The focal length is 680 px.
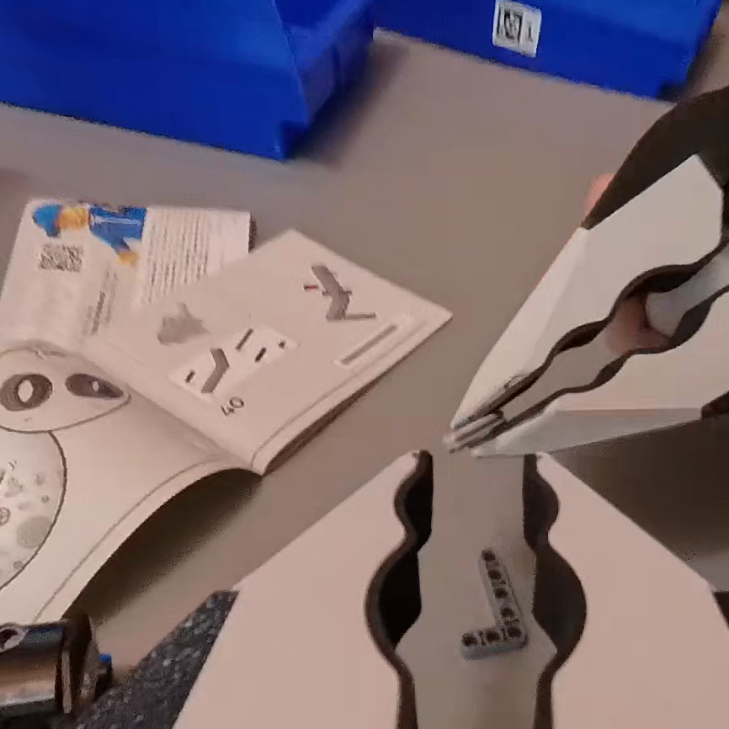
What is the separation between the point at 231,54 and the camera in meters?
0.429

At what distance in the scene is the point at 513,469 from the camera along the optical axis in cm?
27.9

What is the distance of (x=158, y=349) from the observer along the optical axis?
0.323 meters

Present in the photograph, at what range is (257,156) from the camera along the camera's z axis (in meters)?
0.470

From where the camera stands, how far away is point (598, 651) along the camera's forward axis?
0.076 metres

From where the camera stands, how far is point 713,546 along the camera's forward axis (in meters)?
0.246

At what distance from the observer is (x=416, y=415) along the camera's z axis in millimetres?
304

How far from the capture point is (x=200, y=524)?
0.261 m
